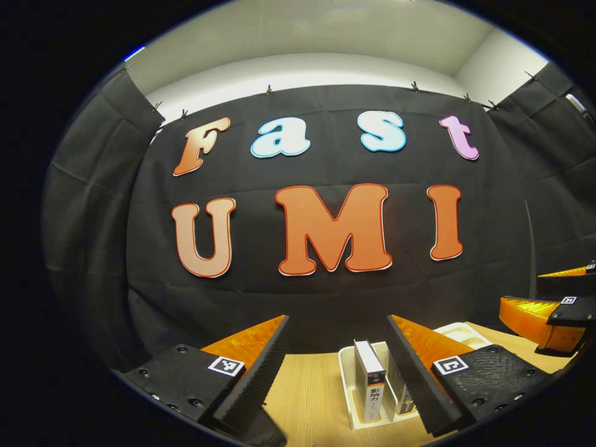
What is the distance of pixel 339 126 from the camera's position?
2.279 ft

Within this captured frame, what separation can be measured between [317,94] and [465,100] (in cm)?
90.1

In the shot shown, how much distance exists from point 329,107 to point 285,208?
1.764ft

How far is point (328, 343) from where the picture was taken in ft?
2.031

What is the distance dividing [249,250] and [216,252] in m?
0.142

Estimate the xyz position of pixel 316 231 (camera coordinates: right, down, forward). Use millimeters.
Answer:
(61, 31, 645)

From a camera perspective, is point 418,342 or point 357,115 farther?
point 357,115

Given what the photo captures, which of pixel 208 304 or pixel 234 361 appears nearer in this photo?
pixel 234 361

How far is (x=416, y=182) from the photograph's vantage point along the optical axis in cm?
61.7

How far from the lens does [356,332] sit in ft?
1.975

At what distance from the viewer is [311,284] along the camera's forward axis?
0.637 meters

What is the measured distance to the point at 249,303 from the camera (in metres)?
0.671

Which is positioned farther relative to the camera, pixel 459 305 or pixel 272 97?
pixel 272 97

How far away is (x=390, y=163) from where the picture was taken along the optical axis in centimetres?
64.1

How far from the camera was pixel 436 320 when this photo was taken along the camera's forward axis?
1.803ft

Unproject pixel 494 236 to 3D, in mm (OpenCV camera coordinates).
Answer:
(829, 57, 535)

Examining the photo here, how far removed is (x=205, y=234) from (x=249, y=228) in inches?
7.87
